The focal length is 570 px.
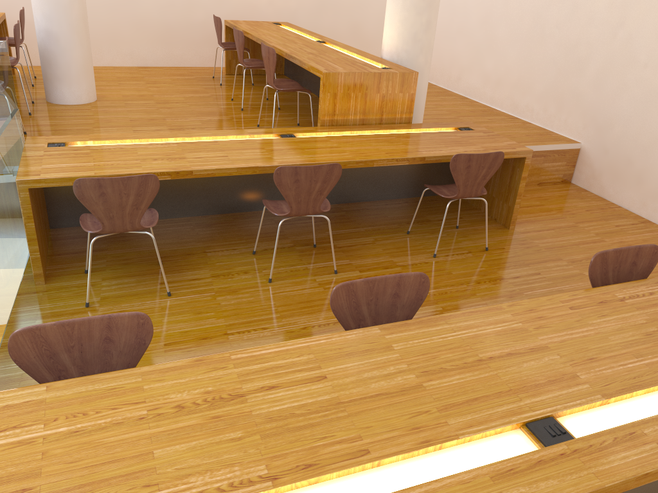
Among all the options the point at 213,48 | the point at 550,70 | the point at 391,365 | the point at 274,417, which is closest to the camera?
the point at 274,417

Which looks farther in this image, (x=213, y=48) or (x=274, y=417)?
(x=213, y=48)

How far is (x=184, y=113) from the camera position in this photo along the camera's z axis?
505cm

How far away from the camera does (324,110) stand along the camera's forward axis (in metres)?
4.08

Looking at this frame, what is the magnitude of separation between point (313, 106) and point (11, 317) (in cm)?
363

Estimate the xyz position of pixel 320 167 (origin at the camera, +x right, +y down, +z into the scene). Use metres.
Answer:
(-0.04, -0.42, 3.06)

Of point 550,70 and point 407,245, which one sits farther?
point 550,70

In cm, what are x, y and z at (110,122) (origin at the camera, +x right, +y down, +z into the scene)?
(-178, -101, 464)

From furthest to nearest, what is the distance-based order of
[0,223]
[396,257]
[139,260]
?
[396,257] > [139,260] > [0,223]

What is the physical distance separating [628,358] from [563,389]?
32cm

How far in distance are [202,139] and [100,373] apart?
2.35 metres

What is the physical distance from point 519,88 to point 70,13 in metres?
4.24

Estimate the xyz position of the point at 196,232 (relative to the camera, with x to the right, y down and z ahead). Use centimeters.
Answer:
(-88, -10, 379)

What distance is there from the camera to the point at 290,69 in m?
6.82

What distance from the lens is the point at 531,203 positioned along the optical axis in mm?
4701

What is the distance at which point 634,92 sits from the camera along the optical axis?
4.57 metres

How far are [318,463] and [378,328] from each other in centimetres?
61

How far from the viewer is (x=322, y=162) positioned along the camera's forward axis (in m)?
3.38

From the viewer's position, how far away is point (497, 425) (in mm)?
1509

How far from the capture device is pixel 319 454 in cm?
138

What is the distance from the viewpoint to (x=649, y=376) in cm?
175

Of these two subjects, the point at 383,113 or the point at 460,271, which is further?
the point at 383,113

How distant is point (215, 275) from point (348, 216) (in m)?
1.27
